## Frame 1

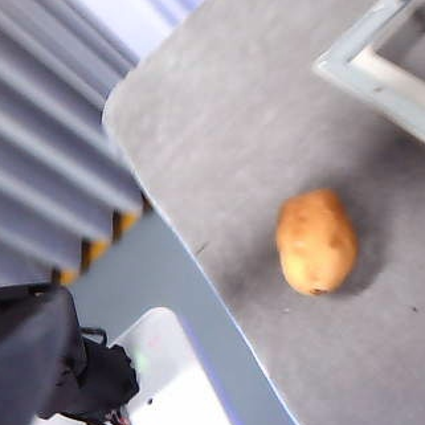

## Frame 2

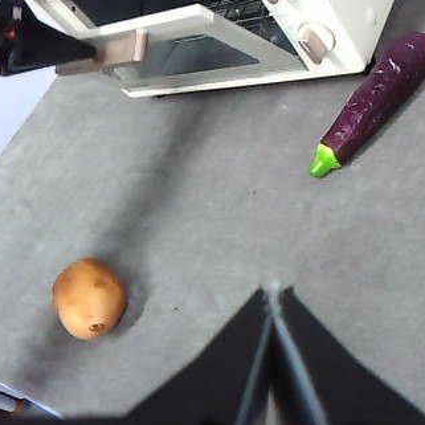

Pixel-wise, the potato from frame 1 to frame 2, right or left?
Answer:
Left
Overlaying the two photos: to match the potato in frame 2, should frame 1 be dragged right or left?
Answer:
Left
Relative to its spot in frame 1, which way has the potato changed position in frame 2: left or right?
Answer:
Left
